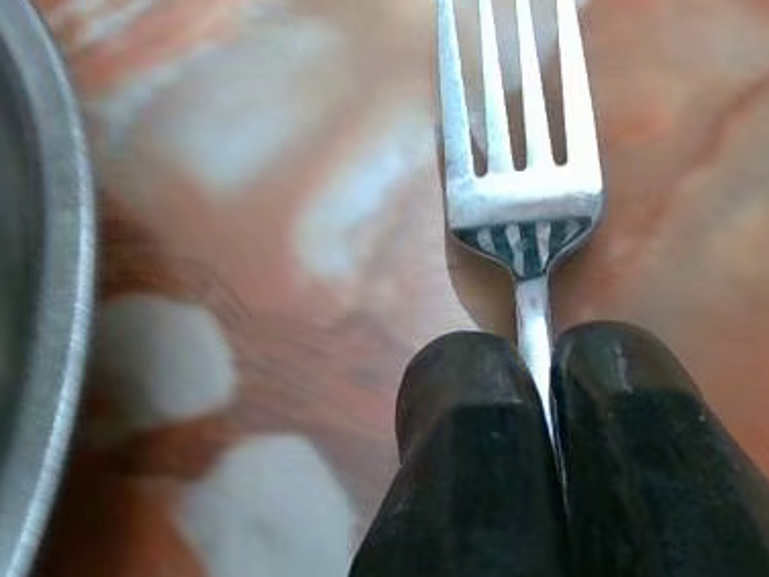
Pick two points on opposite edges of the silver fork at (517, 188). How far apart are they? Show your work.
Real size ≈ 2.5 cm
Edge pixels: (444, 193), (603, 184)
Size in pixels = √((603 − 444)² + (193 − 184)²) = 159 px
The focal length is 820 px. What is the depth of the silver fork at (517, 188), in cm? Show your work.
Depth = focal length × real size ÷ size in pixels = 820 × 2.5 ÷ 159 = 12.9 cm
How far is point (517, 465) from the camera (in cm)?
6.9
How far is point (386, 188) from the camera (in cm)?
13.1
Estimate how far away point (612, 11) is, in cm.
15.2
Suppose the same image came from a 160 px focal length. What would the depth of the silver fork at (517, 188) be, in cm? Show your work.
Depth = focal length × real size ÷ size in pixels = 160 × 2.5 ÷ 159 = 2.5 cm
